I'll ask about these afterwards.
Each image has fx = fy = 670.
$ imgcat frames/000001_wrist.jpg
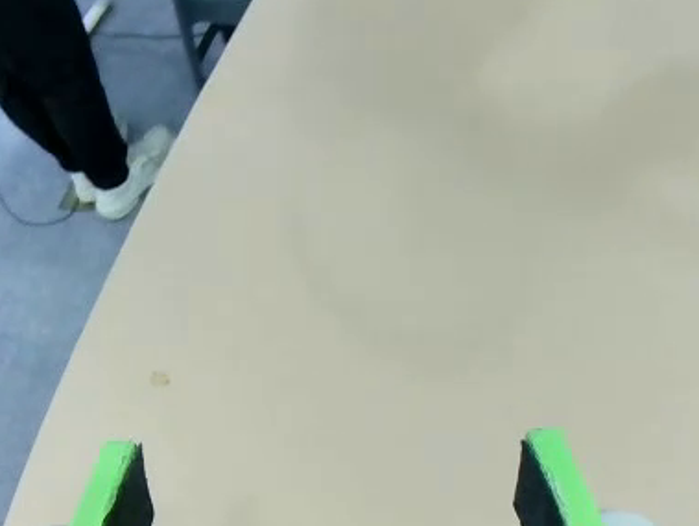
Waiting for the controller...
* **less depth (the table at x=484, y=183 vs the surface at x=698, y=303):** surface at x=698, y=303
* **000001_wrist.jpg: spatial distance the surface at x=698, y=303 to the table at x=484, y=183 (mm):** 236
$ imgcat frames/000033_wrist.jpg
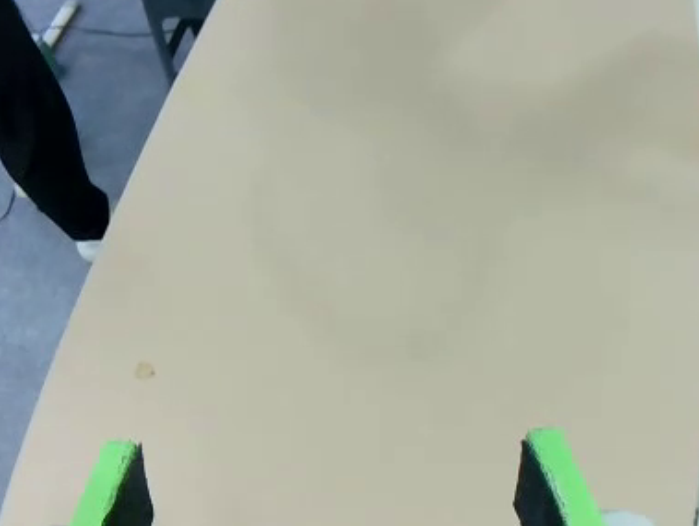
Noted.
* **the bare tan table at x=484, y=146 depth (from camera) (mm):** 651
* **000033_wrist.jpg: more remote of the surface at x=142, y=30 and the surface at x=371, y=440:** surface at x=142, y=30
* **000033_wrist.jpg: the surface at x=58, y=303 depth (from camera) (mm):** 1680
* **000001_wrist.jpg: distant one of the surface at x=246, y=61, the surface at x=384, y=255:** surface at x=246, y=61
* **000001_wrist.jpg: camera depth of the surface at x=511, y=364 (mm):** 556
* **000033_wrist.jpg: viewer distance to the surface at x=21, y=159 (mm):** 1274
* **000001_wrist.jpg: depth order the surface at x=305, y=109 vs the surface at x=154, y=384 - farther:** surface at x=305, y=109
